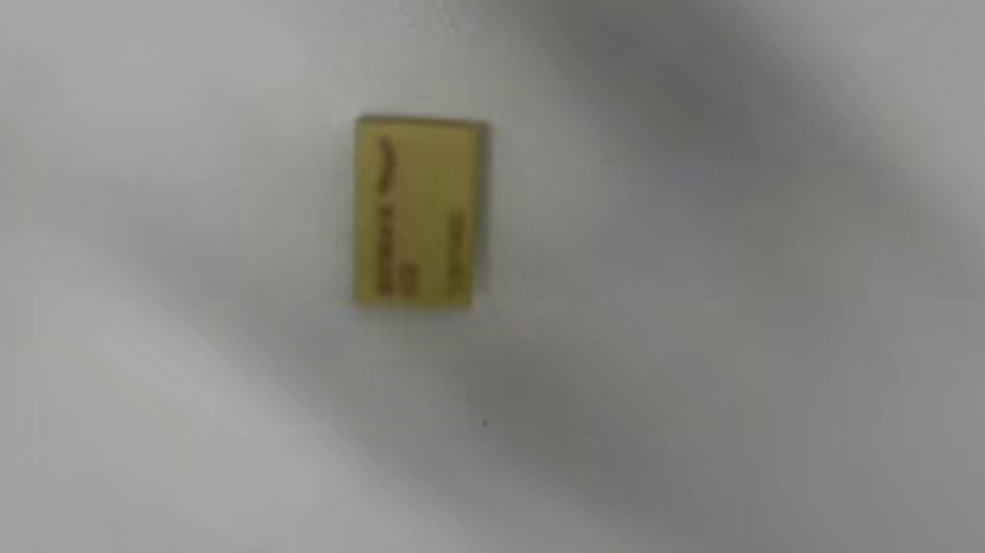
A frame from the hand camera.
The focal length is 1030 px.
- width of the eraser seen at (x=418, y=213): 2.2 cm
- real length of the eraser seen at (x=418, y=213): 3.2 cm
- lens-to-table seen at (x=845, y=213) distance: 18.8 cm
